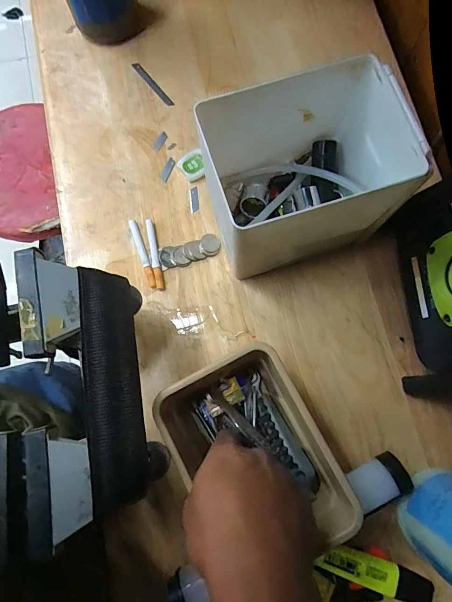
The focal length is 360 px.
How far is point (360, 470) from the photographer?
352 millimetres

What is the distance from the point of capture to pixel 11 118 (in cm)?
83.0

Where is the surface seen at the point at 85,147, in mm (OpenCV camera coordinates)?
(-174, -190, 450)

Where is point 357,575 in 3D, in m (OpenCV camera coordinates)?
(0.119, 0.248, 0.328)

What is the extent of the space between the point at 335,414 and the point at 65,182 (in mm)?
412

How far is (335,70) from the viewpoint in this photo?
289 millimetres

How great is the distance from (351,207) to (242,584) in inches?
9.97

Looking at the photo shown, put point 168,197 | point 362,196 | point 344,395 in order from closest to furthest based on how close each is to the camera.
point 362,196 < point 344,395 < point 168,197

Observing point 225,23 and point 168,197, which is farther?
point 225,23

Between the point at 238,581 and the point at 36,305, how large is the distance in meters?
0.205

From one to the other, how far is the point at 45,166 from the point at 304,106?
68.7 centimetres

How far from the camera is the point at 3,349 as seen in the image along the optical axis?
0.828ft

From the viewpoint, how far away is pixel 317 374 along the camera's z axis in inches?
15.48

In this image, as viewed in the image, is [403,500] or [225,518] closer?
[225,518]

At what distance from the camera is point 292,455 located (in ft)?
1.093

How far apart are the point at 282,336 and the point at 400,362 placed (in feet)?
0.425

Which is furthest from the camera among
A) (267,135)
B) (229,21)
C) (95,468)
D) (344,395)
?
(229,21)

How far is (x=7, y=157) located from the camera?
80.9cm

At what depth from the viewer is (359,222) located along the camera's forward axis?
33.8cm

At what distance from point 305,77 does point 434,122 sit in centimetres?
30.9

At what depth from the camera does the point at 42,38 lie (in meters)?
0.479

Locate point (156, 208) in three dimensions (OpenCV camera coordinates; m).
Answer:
(-0.082, -0.109, 0.428)

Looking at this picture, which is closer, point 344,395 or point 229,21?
point 344,395
